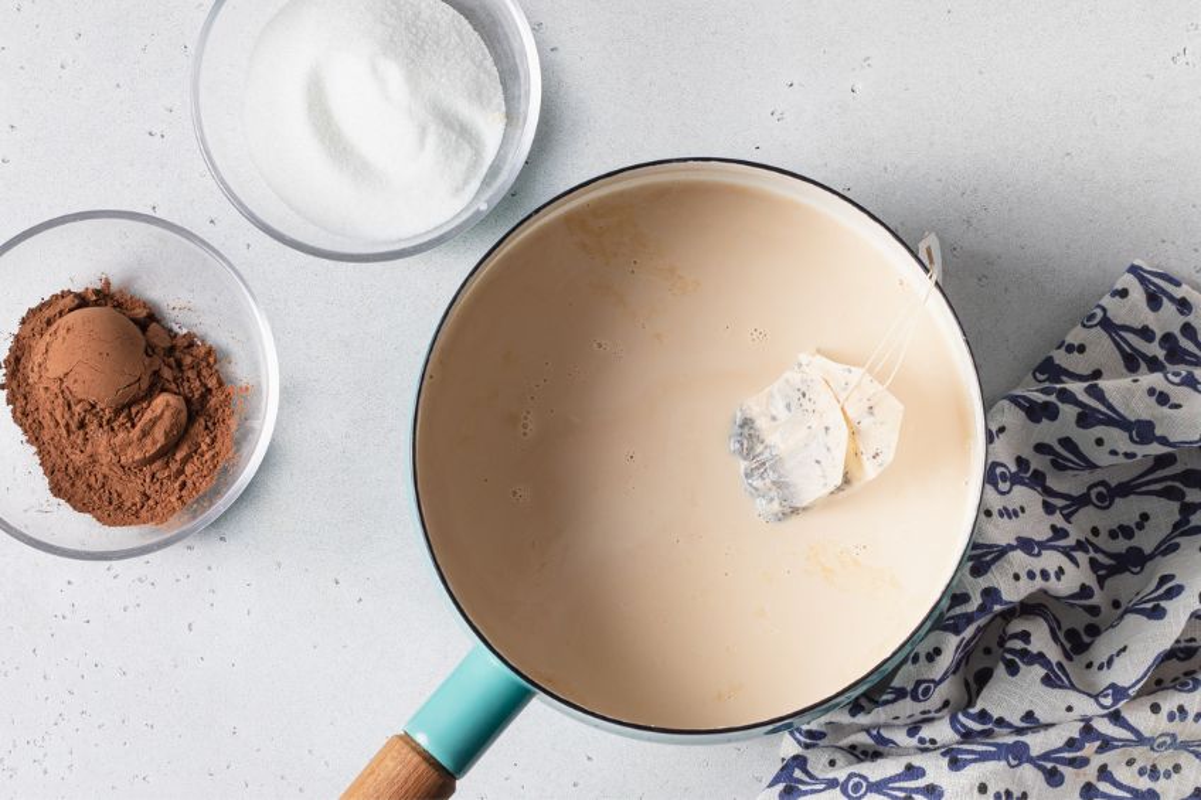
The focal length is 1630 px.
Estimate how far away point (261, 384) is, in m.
0.642
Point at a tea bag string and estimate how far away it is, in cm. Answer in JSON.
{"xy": [902, 322], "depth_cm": 58.7}
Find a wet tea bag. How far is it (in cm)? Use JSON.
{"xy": [826, 421], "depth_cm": 58.3}
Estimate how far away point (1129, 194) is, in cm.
63.6
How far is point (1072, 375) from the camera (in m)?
0.625
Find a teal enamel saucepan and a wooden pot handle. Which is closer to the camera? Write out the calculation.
Teal enamel saucepan: pixel (653, 470), depth ≈ 61.3 cm
Wooden pot handle: pixel (401, 775), depth ≈ 53.4 cm
Compare the depths: 53.4 < 61.3
Answer: wooden pot handle
